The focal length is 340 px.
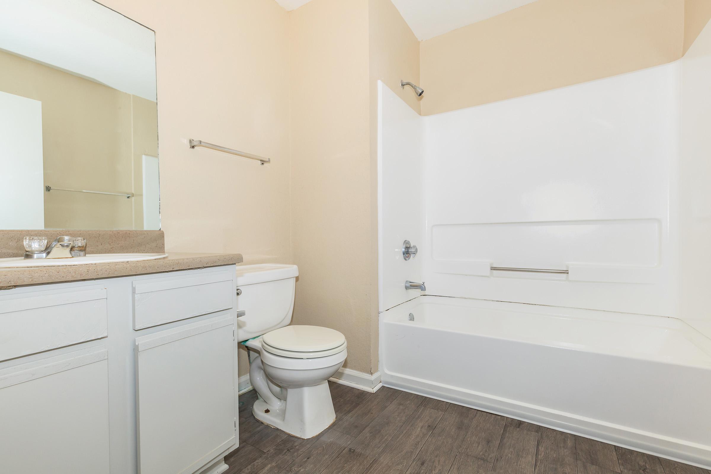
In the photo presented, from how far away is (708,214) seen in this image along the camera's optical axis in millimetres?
1562

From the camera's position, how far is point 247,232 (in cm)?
202

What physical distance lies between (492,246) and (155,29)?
7.65 feet

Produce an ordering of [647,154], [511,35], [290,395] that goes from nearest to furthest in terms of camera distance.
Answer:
[290,395]
[647,154]
[511,35]

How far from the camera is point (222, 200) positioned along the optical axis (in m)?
1.86

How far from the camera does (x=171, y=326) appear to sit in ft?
3.67

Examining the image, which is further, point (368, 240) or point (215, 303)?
point (368, 240)

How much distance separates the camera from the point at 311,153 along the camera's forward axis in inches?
88.7

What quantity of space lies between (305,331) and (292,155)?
125 cm

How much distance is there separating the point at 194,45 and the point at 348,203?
1.16 meters

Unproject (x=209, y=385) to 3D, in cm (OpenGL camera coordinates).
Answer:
(-53, -54, -123)

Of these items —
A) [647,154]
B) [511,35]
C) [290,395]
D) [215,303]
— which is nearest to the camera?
[215,303]

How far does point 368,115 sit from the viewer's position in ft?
6.56

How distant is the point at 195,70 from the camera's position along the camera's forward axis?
1.73 m

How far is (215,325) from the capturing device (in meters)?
1.26

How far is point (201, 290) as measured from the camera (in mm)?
1210

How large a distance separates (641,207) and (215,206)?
2.45 meters

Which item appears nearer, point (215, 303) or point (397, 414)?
point (215, 303)

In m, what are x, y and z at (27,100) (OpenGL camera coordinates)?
(-1.19, 0.49, -1.21)

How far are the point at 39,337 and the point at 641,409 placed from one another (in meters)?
2.14

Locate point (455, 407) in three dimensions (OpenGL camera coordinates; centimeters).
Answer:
(54, -92, -180)

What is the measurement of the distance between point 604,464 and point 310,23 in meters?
2.83
